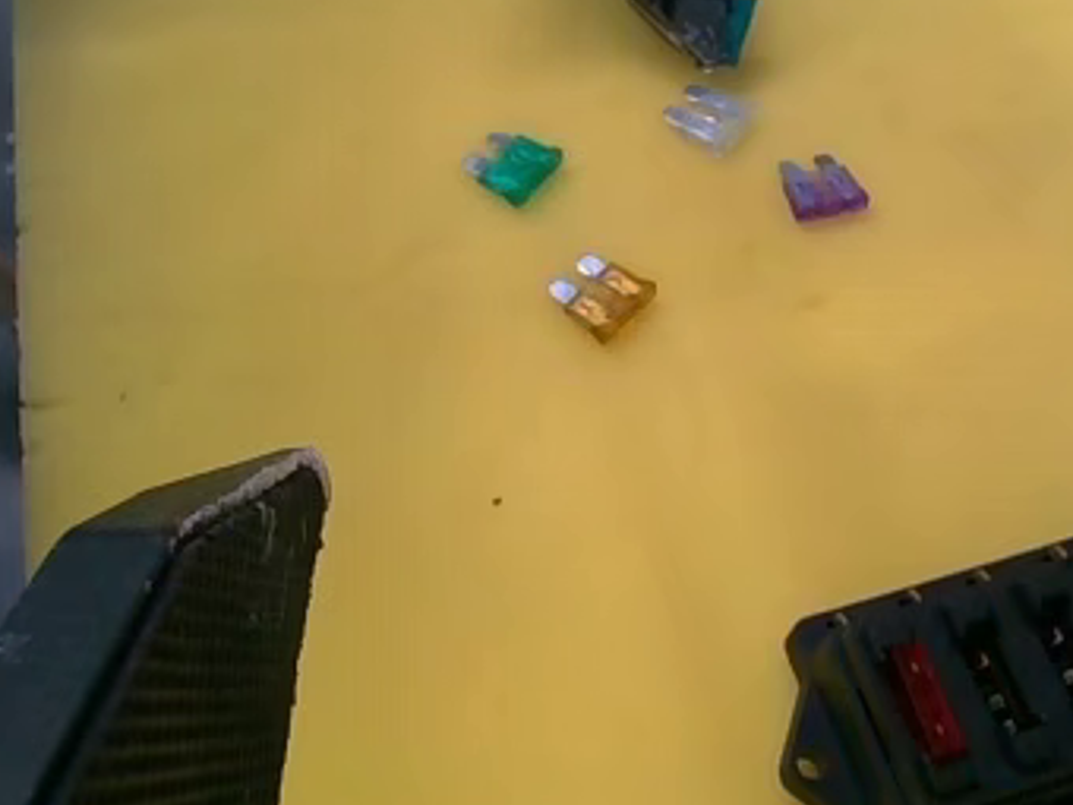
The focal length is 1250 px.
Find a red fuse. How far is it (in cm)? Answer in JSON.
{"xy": [923, 699], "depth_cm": 20.0}
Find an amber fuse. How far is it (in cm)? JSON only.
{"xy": [601, 295], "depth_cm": 27.5}
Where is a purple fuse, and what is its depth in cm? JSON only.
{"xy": [818, 194], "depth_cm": 29.9}
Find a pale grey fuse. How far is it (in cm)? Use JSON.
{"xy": [711, 115], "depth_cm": 31.2}
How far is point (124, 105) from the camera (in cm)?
29.7
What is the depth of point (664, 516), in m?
0.251
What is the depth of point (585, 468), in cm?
25.5
